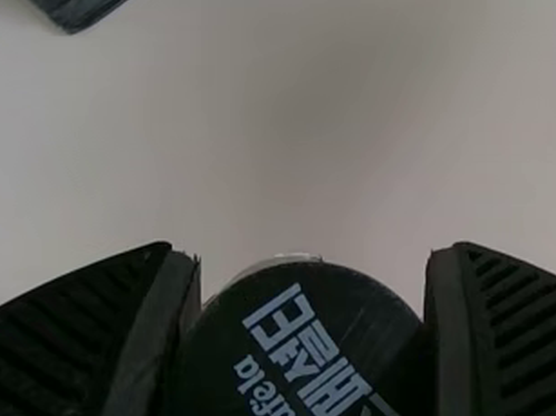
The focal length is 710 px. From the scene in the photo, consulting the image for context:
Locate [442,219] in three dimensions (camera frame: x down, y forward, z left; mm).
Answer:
(6, 348, -83)

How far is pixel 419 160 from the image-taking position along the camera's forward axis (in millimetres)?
364

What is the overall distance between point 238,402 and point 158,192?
26.9 centimetres

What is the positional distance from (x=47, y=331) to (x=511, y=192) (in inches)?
11.64

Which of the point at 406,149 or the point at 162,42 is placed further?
the point at 162,42

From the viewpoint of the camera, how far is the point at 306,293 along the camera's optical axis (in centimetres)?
10.5

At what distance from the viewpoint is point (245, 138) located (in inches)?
14.67

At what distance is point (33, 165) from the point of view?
370mm

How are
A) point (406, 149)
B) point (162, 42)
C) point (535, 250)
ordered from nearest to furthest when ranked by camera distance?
point (535, 250) < point (406, 149) < point (162, 42)

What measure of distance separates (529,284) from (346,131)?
273 mm

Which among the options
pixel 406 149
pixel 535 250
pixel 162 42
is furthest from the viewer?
pixel 162 42

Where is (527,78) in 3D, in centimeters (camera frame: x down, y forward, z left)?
(-7.3, 38.5, -14.1)

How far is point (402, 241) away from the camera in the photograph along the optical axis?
1.128 feet

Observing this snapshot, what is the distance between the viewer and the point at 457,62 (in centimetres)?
39.1

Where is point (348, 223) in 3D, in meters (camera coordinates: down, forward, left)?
(0.008, 0.349, -0.036)

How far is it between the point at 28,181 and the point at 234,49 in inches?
5.07

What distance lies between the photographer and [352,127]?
37.4cm

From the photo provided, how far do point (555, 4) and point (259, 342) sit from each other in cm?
37.8

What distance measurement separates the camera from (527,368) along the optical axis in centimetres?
8.7

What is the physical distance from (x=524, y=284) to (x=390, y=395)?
0.03 metres

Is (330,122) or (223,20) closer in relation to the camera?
(330,122)

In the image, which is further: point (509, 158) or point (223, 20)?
point (223, 20)

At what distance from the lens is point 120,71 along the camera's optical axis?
0.39 m
